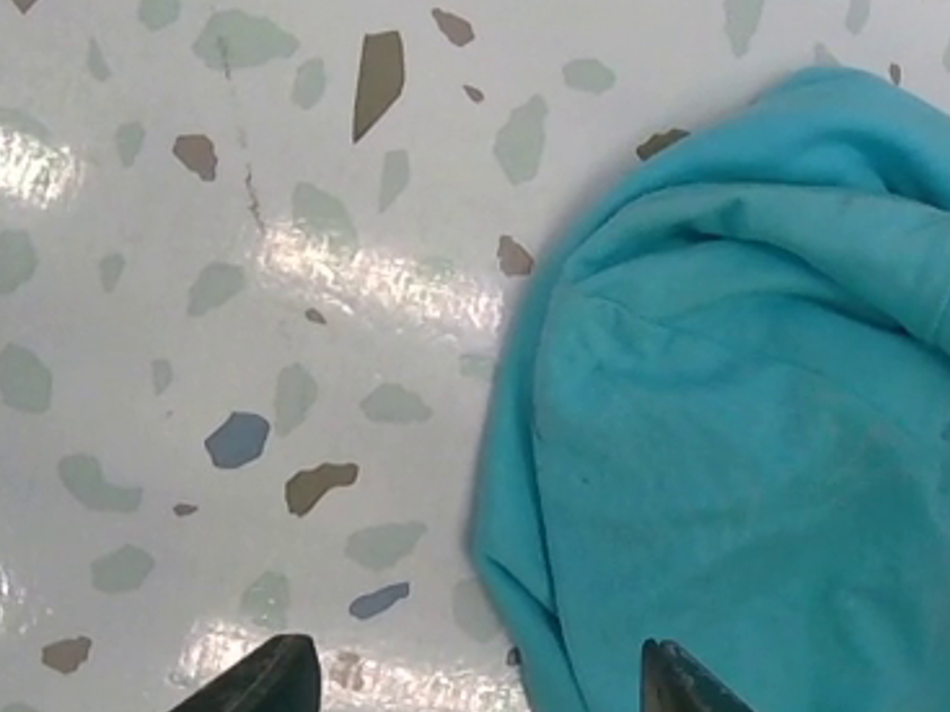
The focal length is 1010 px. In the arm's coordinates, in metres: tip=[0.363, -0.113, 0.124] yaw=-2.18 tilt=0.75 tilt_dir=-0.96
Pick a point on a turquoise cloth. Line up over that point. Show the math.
Turquoise cloth: at (816, 379)
Where the gripper would land: (354, 525)
Offset right in the image ≈ 0.103 m
Offset up in the image ≈ 0.038 m
Image right, in the arm's axes = (cos(yaw), sin(yaw)) = (cos(-2.18), sin(-2.18)) = (-0.572, -0.820)
Image up, in the arm's axes = (-sin(yaw), cos(yaw)) = (0.820, -0.572)
Move = offset right · image right + offset up · image up = 0.103 · (-0.572, -0.820) + 0.038 · (0.820, -0.572) = (-0.028, -0.106) m
New position = tip + move = (0.363, -0.113) + (-0.028, -0.106) = (0.335, -0.219) m
Distance to move = √((-0.028)² + (-0.106)²) = 0.110 m
Lined up already (within 0.02 m)? 0.110 ≥ 0.02, so no
